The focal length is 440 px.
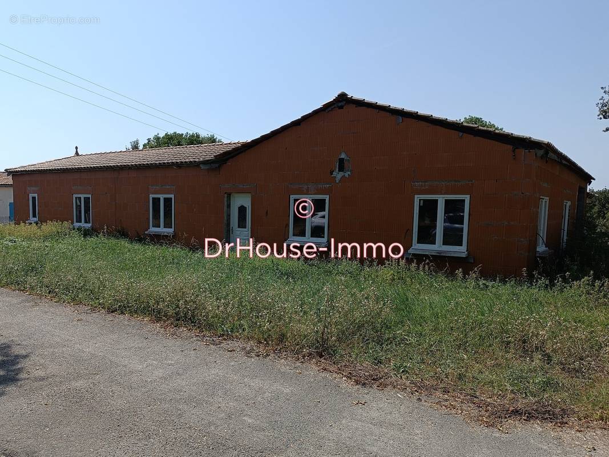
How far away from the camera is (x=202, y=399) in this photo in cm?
424

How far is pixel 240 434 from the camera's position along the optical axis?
3.61m

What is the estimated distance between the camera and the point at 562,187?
12.4 meters

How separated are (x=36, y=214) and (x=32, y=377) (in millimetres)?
18670

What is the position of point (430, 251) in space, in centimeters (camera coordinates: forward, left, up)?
(1021, -296, -54)

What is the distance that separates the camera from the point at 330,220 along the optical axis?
1187 centimetres

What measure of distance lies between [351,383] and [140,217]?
13.8m

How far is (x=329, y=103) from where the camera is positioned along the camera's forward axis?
11.6 m

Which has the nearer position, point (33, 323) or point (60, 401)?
point (60, 401)

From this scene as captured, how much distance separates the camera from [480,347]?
5375mm

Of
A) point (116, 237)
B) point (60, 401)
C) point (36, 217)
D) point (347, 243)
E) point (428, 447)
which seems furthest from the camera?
point (36, 217)

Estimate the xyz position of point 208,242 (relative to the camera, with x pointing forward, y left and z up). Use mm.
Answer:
(14469, 3203, -464)

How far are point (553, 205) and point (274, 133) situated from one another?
7919 mm

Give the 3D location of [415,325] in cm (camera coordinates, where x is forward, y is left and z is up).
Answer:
(601, -153, -134)

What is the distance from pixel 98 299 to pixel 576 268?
9.89 meters

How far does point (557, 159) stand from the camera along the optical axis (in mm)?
10781

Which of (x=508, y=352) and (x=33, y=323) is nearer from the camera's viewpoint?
(x=508, y=352)

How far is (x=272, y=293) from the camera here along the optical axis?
22.9 ft

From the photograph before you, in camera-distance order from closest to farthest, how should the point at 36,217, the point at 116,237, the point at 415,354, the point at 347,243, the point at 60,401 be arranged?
the point at 60,401 < the point at 415,354 < the point at 347,243 < the point at 116,237 < the point at 36,217

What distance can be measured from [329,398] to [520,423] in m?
1.72

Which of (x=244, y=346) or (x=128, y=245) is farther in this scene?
(x=128, y=245)

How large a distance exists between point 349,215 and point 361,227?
48 cm

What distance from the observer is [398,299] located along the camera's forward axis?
23.3ft
